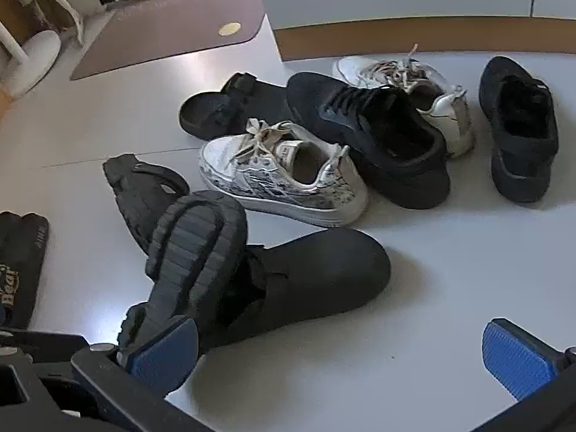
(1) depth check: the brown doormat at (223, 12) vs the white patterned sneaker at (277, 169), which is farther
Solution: brown doormat
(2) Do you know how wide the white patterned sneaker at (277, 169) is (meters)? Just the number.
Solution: 0.132
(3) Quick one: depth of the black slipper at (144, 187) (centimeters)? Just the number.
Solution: 61.9
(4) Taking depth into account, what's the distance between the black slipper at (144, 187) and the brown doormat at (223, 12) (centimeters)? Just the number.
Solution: 64.3
